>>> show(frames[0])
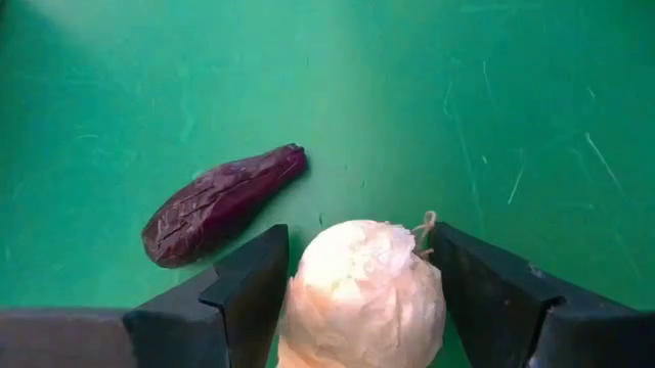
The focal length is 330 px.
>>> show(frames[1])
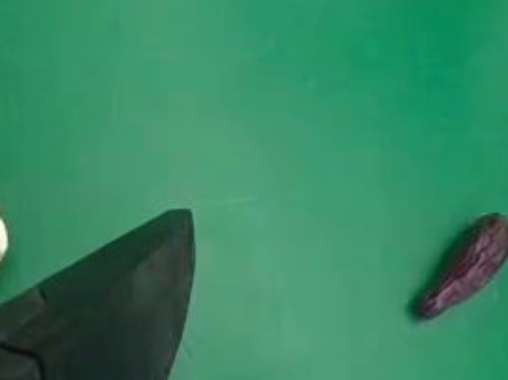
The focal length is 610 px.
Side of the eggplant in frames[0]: left.
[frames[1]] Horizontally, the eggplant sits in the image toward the right.
